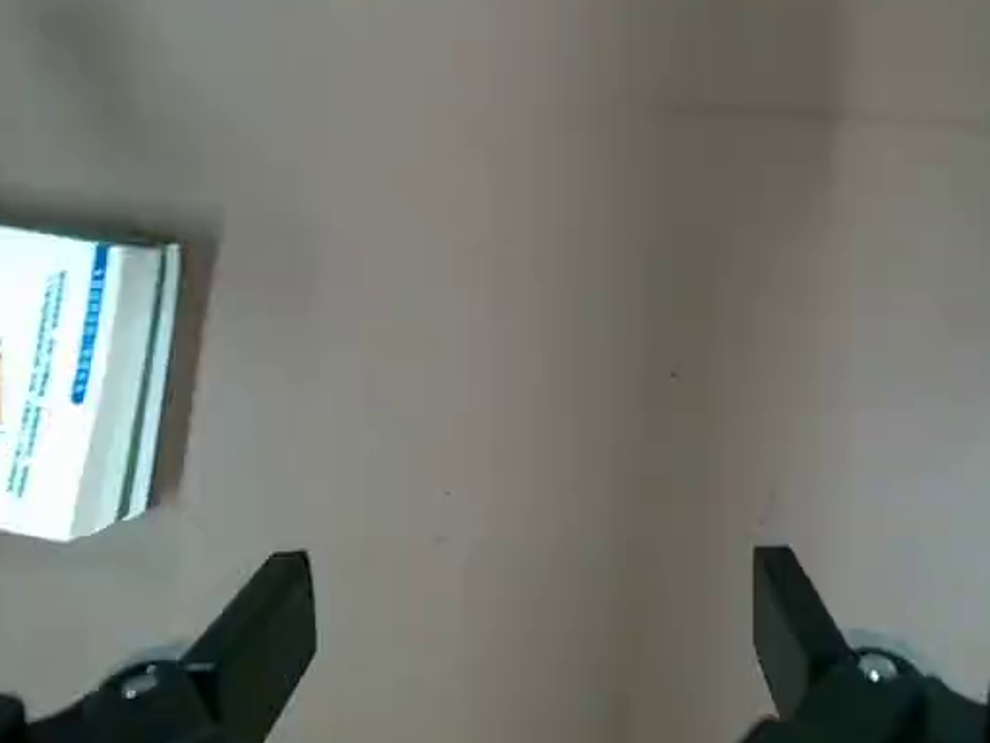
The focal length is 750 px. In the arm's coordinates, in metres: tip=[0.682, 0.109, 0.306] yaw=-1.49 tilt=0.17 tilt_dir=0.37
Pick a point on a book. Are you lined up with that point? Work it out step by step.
Book: at (64, 316)
Spot straight below the gripper: (592, 405)
Gap right in the picture ≈ -0.297 m
Gap up in the picture ≈ 0.055 m
Picture right, in the arm's axes = (cos(yaw), sin(yaw)) = (cos(-1.49), sin(-1.49)) = (0.081, -0.997)
Picture up, in the arm's axes = (-sin(yaw), cos(yaw)) = (0.997, 0.081)
Move = gap right * picture right + gap up * picture up = -0.297 * (0.081, -0.997) + 0.055 * (0.997, 0.081) = (0.031, 0.301) m
New position = tip + move = (0.682, 0.109) + (0.031, 0.301) = (0.713, 0.410) m
Length of the move = sqrt(0.031^2 + 0.301^2) = 0.303 m
Lined up (within 0.02 m)? 0.303 >= 0.02, so no
